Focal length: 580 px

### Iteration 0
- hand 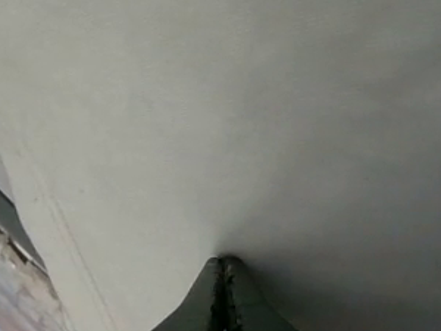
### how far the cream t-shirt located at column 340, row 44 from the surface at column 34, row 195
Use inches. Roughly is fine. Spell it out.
five inches

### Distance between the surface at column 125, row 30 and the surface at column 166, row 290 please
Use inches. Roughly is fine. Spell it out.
three inches


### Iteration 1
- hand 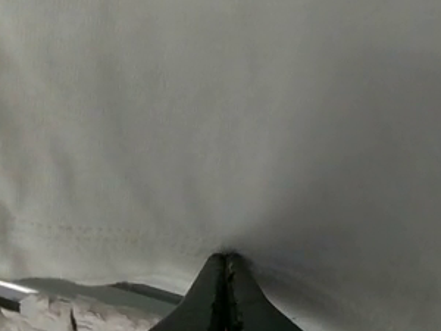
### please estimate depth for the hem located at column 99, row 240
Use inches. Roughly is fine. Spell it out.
six inches

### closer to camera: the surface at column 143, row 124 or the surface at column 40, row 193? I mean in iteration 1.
the surface at column 143, row 124


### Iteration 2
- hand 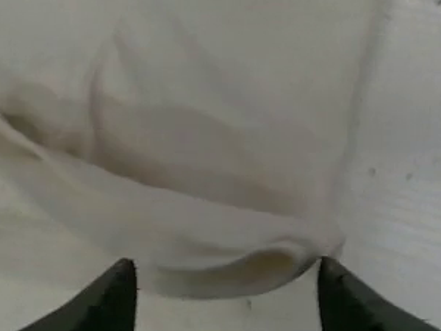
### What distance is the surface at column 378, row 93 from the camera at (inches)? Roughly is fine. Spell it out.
eight inches

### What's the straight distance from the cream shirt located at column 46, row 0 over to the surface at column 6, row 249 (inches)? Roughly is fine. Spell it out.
four inches

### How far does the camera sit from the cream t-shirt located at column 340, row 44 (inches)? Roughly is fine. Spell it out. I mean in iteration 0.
four inches

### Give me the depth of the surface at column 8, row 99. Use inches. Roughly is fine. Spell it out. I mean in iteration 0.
six inches

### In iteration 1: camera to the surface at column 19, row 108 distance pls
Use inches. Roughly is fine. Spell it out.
five inches

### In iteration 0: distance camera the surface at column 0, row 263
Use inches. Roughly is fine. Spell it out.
nine inches

